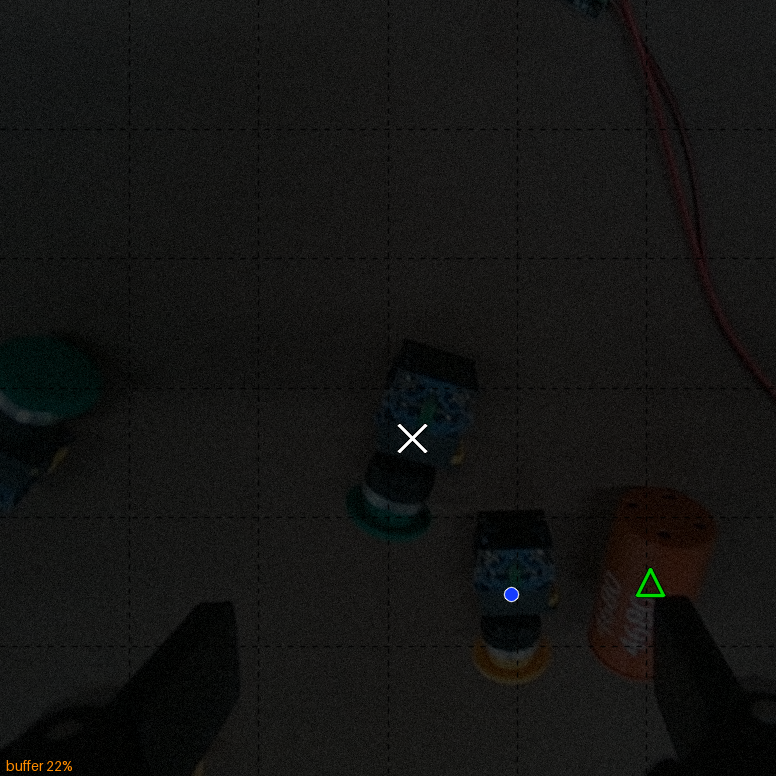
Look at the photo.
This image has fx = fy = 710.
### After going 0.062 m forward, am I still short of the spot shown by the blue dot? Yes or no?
Yes

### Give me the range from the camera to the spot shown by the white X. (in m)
0.281

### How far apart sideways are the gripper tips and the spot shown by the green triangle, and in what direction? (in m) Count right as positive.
+0.078

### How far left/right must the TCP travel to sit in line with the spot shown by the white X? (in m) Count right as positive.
-0.022

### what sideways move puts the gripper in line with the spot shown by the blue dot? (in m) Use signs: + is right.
+0.018

